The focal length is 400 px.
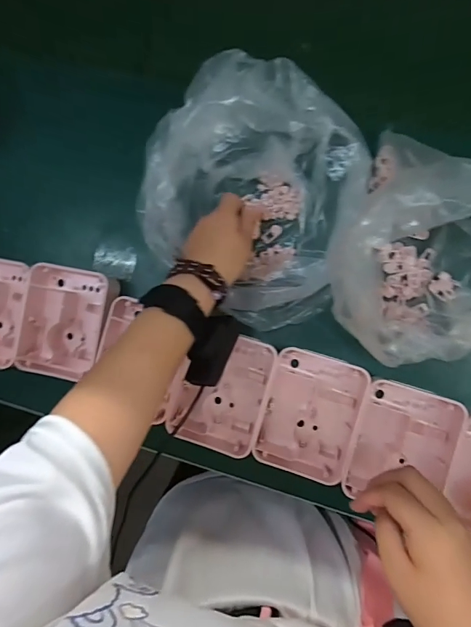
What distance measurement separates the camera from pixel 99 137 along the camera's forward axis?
75.7 centimetres

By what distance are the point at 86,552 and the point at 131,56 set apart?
0.562 metres

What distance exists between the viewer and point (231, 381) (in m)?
0.476

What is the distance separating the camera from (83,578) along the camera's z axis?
0.774 ft

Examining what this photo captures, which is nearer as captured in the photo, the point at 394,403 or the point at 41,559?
the point at 41,559

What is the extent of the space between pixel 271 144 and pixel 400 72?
28.8 centimetres

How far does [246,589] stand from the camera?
338 millimetres

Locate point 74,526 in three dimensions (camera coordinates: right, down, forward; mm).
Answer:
(-98, 130, 246)

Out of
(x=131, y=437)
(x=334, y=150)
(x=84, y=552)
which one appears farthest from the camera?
(x=334, y=150)

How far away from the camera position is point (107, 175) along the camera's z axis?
0.784 meters

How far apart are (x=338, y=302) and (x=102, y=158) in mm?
607

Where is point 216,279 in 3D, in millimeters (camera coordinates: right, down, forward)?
(-17, -30, 364)

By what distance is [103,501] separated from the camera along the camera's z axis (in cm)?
27.1

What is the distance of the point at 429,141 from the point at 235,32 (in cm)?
31.3

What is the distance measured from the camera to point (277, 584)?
339 mm

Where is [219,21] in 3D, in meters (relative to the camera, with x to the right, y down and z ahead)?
(-0.023, -0.407, 0.563)

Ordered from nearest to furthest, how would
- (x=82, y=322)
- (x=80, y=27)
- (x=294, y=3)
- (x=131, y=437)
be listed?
(x=131, y=437)
(x=82, y=322)
(x=294, y=3)
(x=80, y=27)

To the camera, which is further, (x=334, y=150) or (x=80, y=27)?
(x=80, y=27)

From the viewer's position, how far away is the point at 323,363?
1.516ft

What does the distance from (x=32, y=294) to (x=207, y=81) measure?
308mm

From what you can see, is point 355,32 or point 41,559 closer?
point 41,559

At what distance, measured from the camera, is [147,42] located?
53.4 cm

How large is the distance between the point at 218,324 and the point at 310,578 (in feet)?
0.753
